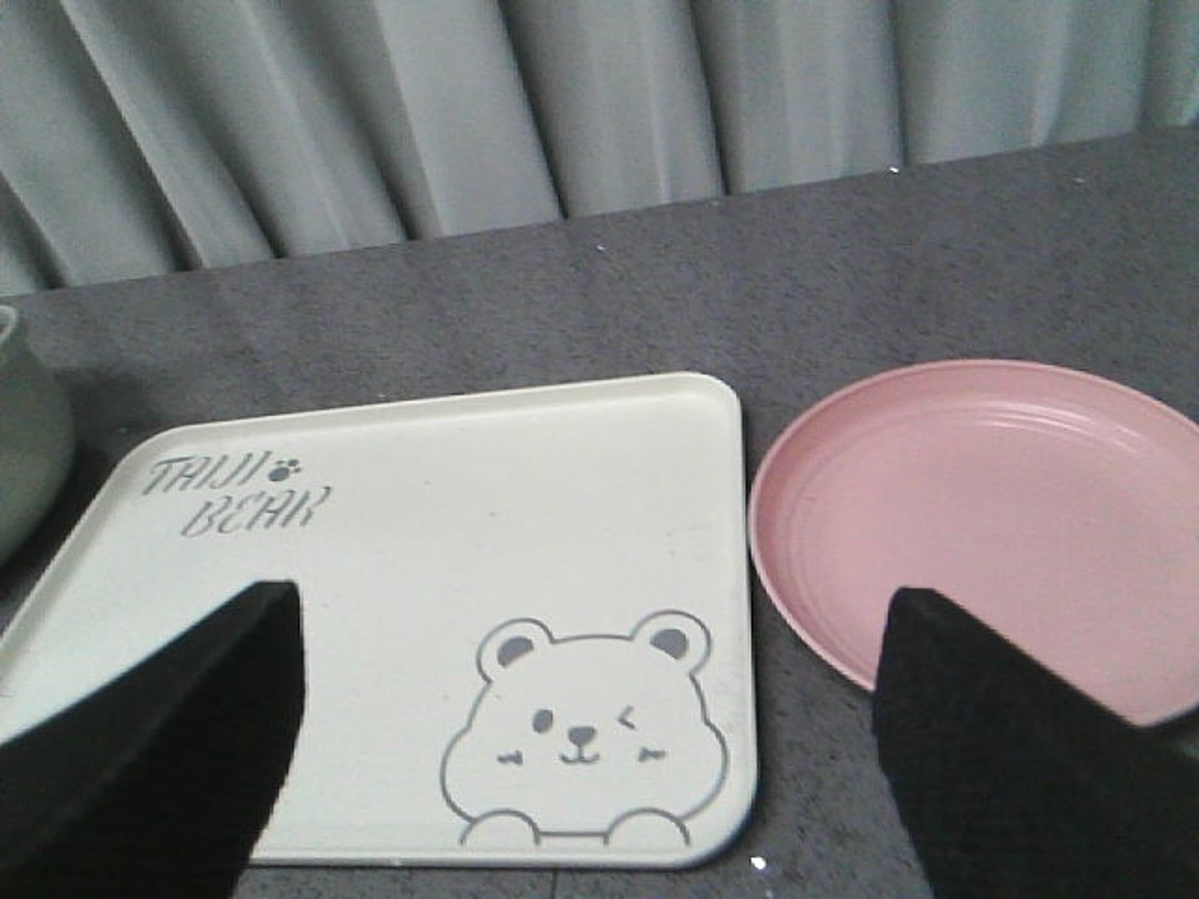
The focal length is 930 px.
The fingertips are 24 cm off the table.
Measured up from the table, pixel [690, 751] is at 0 cm.
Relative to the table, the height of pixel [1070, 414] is 2 cm.
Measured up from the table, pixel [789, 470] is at 2 cm.
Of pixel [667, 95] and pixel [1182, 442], pixel [667, 95] is higher.
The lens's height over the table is 34 cm.
